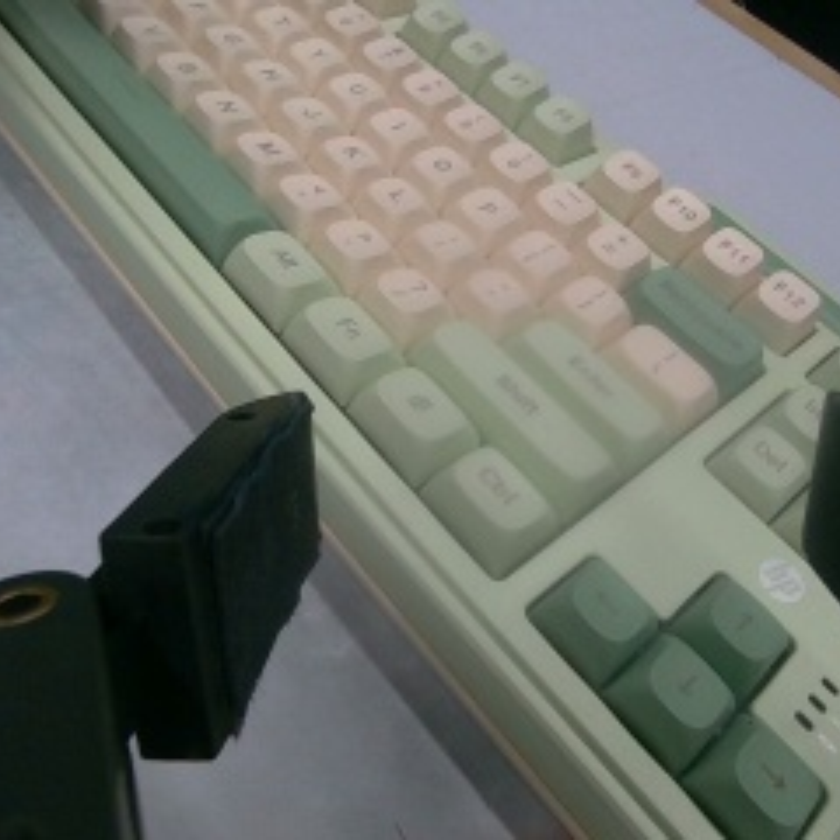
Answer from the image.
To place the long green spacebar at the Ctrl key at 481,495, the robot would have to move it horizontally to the right in the image.
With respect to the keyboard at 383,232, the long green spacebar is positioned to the left in the frame.
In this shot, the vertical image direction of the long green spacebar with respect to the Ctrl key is up.
